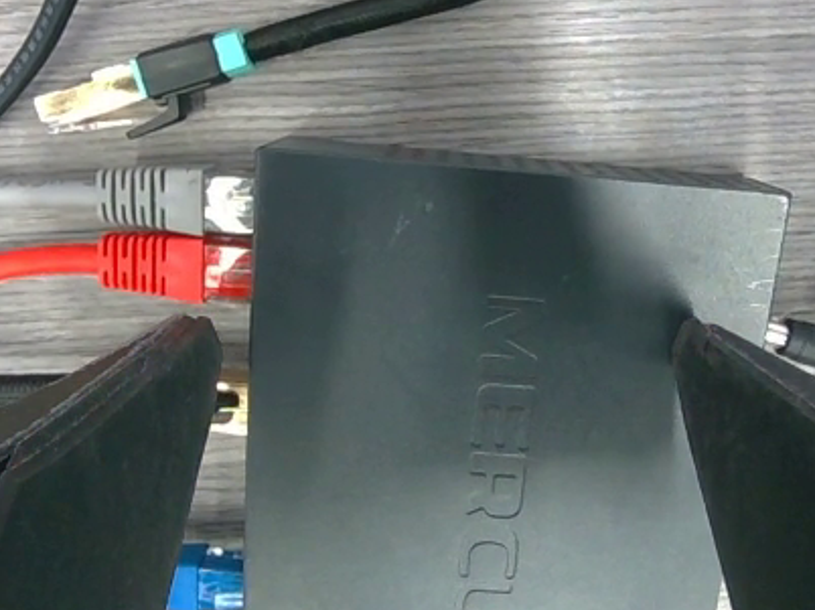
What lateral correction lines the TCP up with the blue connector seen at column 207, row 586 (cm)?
left: 5 cm
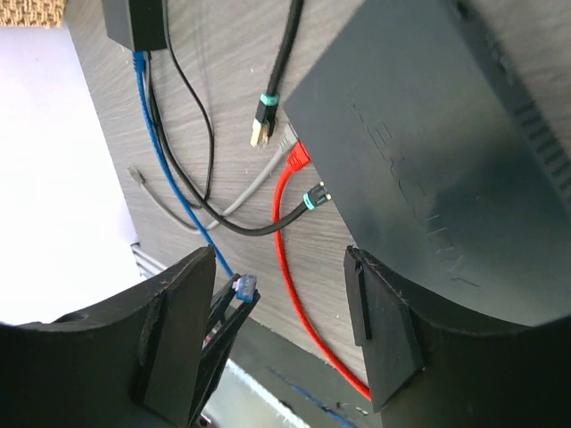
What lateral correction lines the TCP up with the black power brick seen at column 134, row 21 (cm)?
left: 13 cm
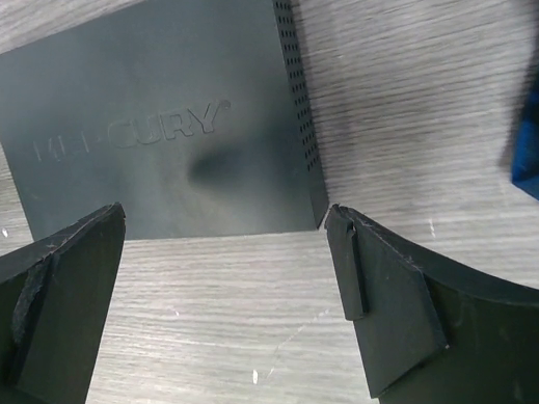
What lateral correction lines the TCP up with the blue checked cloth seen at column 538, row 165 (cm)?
right: 10 cm
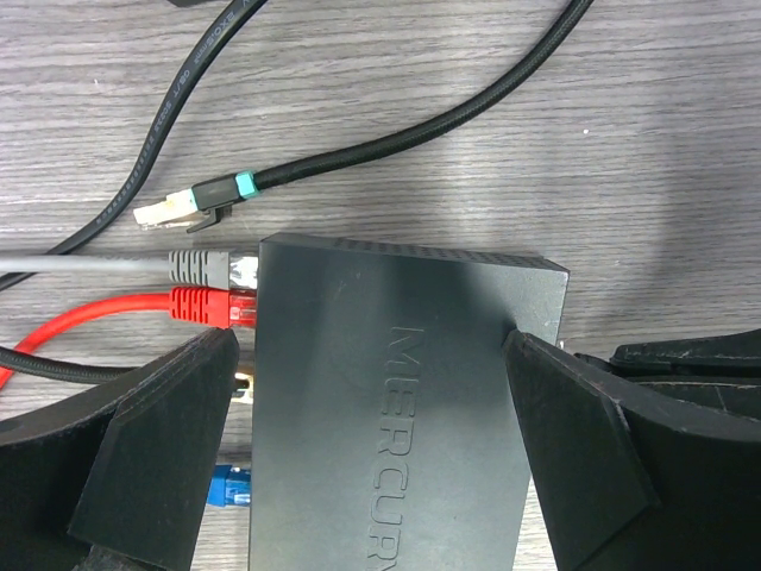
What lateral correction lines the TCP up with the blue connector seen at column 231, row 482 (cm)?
left: 5 cm
